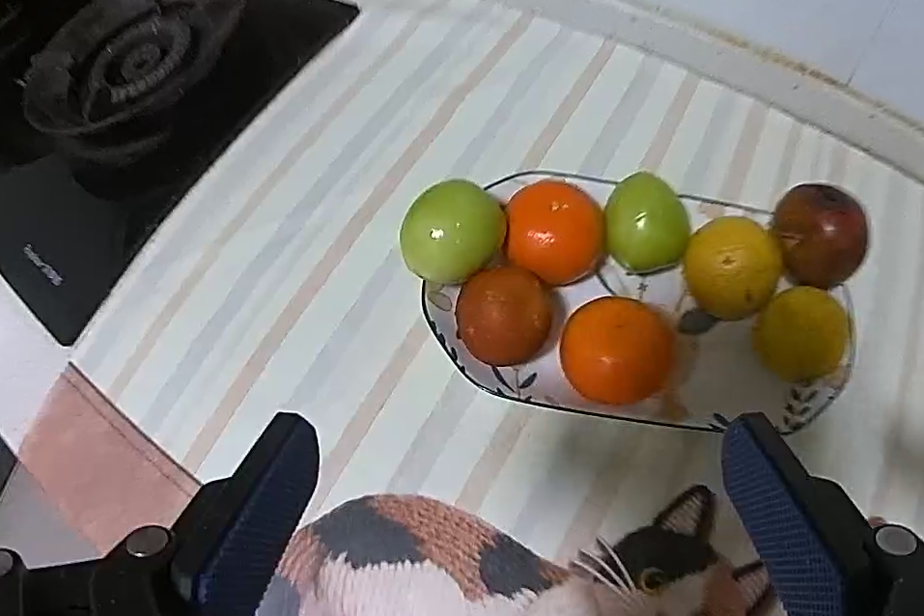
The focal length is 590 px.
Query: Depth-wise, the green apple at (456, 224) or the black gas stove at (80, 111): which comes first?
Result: green apple
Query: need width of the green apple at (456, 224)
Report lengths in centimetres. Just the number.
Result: 5.3
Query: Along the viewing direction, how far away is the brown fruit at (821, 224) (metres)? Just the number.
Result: 0.318
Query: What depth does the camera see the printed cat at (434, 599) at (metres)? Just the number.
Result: 0.290
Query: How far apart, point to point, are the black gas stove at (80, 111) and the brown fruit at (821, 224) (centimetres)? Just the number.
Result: 61.5
